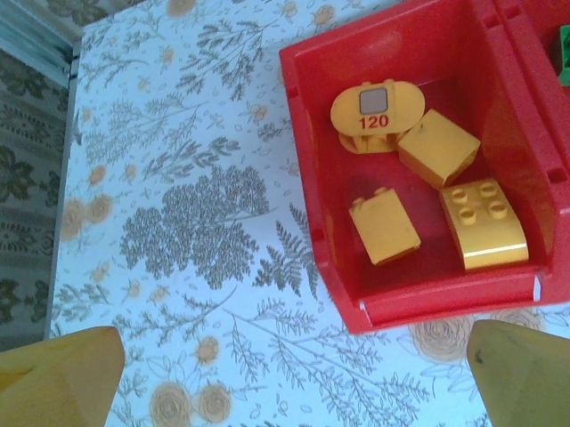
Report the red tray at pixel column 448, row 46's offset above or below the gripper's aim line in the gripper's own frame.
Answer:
7.2cm up
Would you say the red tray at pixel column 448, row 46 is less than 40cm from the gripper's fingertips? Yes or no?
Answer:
Yes
